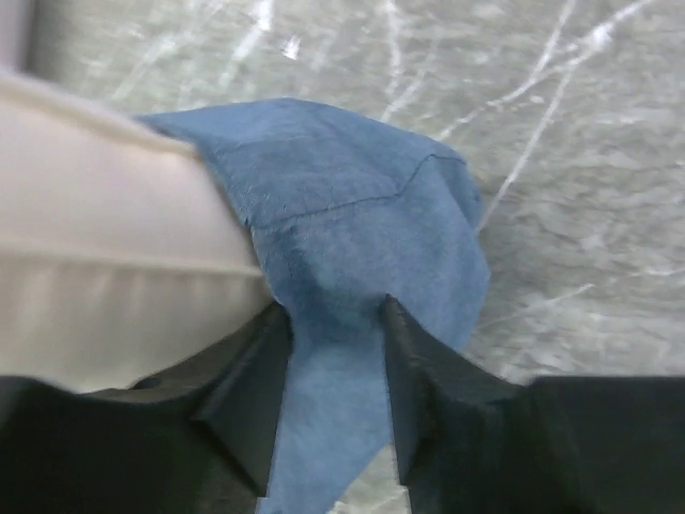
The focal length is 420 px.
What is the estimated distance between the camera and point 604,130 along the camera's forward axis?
0.927 ft

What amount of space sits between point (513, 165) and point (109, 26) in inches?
16.56

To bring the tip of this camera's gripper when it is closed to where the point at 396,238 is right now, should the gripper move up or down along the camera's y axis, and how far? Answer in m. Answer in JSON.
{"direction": "up", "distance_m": 0.025}

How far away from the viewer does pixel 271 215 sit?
132 millimetres

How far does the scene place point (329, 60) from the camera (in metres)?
0.347

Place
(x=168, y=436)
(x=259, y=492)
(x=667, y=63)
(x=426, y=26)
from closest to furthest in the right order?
1. (x=168, y=436)
2. (x=259, y=492)
3. (x=667, y=63)
4. (x=426, y=26)

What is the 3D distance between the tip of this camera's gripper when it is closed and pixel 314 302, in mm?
10

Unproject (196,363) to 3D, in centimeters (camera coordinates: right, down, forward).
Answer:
(-3.2, 2.3, 8.7)

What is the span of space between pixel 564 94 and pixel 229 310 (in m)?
0.276

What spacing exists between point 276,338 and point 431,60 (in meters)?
0.278

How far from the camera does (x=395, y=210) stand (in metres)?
0.171

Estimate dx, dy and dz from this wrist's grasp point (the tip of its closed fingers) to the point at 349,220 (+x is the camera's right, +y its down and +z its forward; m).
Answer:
(0.005, -0.031, 0.001)

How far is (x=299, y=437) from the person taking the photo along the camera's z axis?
160 mm

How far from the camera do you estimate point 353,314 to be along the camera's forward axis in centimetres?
15.0

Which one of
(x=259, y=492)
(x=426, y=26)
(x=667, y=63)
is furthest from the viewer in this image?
(x=426, y=26)

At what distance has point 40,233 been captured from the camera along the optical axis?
0.307 feet

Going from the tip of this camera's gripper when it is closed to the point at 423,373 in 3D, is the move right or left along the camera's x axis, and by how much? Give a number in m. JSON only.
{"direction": "right", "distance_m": 0.019}

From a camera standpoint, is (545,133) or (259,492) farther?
(545,133)

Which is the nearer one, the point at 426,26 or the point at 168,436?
the point at 168,436

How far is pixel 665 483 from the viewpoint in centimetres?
2.9

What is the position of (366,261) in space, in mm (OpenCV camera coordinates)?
(6, 3, 152)

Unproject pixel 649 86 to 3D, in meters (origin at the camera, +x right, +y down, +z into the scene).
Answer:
(0.196, -0.111, 0.274)

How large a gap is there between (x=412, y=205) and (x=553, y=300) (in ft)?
0.554

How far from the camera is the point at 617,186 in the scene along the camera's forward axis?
0.919ft

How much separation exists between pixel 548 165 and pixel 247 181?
0.238m

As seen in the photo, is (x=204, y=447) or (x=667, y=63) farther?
(x=667, y=63)

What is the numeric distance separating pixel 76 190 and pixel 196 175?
0.116ft
